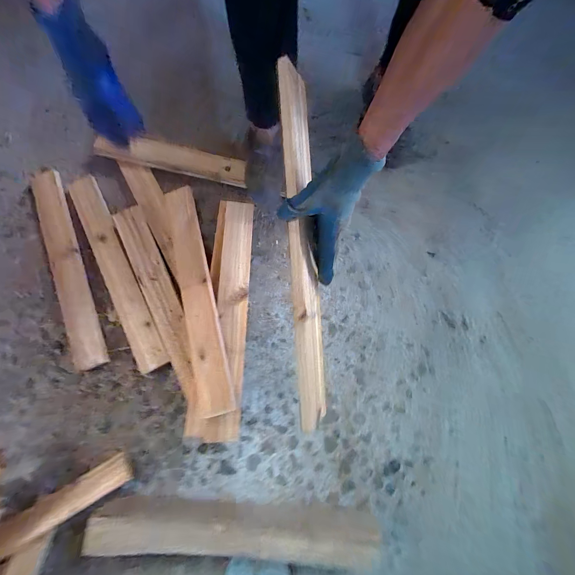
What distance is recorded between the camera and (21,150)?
726mm

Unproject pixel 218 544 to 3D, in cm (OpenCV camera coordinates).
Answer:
(-11.8, 43.7, 47.7)

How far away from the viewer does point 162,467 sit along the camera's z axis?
550mm

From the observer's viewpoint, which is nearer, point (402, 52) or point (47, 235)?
point (402, 52)

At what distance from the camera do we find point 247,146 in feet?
2.25

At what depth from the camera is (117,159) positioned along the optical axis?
670mm

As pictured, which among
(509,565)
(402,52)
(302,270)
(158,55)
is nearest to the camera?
(402,52)

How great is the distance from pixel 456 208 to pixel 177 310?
2.197 ft

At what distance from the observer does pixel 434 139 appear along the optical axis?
0.68 metres

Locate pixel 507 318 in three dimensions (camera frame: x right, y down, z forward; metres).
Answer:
(0.470, 0.067, 0.598)

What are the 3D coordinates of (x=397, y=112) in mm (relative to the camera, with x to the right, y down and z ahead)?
(109, -174, 279)

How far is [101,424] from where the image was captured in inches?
22.62

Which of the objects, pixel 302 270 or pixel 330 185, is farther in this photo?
pixel 302 270

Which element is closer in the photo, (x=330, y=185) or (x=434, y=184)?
(x=330, y=185)

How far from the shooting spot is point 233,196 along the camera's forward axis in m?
0.67

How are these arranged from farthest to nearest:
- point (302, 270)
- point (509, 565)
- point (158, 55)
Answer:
point (158, 55)
point (509, 565)
point (302, 270)

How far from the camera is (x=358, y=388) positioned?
58.1cm

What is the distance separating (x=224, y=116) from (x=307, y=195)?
1.740 feet

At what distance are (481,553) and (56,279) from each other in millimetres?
1002

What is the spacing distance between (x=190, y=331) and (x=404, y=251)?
0.49 meters

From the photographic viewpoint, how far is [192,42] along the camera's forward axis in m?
0.76

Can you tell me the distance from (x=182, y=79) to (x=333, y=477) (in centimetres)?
101.9

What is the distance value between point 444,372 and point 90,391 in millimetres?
741
